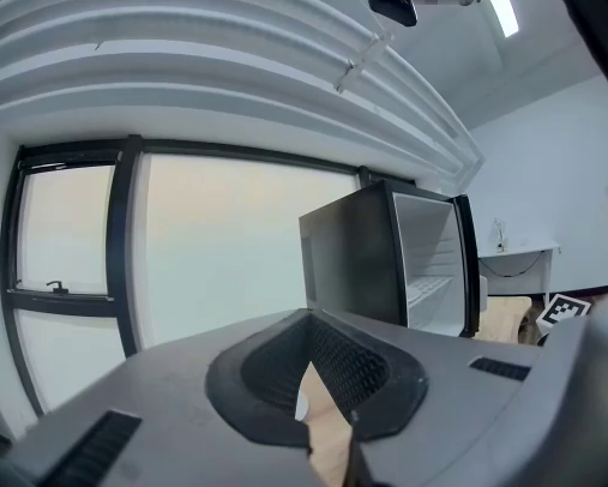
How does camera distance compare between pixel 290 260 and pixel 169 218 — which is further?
pixel 290 260

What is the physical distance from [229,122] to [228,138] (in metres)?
0.141

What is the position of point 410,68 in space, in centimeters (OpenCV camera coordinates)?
(58.9, -93.3, 63.1)

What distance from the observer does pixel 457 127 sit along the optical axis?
1.119m

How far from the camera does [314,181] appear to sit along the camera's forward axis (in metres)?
1.267

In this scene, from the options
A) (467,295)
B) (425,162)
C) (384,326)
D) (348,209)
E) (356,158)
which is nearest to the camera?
(384,326)

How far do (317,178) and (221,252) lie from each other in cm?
83.9

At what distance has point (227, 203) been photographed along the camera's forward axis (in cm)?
97.5

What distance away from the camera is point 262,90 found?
784 mm

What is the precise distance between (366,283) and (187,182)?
3.371ft

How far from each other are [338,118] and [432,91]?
662mm

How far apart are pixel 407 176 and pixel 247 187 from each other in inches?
65.99

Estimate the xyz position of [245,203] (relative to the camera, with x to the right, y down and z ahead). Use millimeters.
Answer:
(-348, -233, 1023)

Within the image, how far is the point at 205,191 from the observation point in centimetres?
92.4

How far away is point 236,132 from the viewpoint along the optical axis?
85.6cm

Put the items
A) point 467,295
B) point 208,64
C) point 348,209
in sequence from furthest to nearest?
1. point 208,64
2. point 467,295
3. point 348,209

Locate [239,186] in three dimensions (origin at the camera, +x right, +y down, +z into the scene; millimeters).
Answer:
(-390, -336, 1014)

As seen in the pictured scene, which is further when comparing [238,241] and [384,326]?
[238,241]

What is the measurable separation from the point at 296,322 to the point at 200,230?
97.8 cm

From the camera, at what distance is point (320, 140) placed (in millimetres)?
1029

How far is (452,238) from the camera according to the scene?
49.3cm

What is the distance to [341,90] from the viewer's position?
0.780 meters
